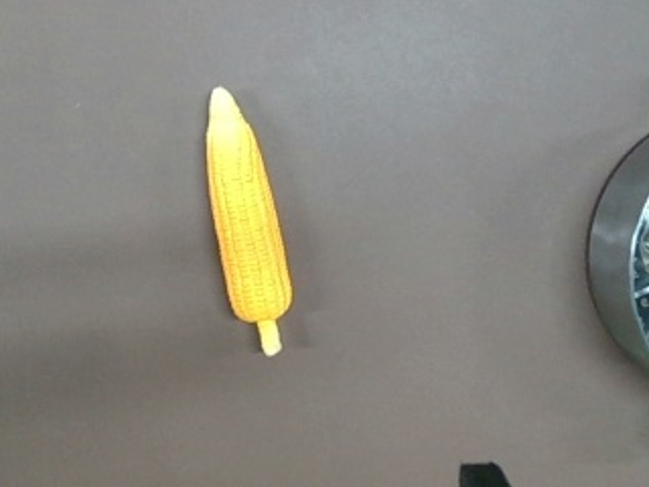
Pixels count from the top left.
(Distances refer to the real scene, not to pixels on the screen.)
How distant is the spot at 337,25 from the spot at 546,388?
Answer:
Approximately 339 millimeters.
Looking at this photo, what's the depth of the spot at 532,47?
Answer:
Approximately 615 millimeters.
Tell me the distance from the viewpoint to the spot at 337,25.
Answer:
Approximately 605 millimeters.
At what distance from the camera does the spot at 238,431 appear?
Answer:
Approximately 651 millimeters.
Can you measure the spot at 372,400 to the spot at 171,112?
Answer:
Approximately 284 millimeters.
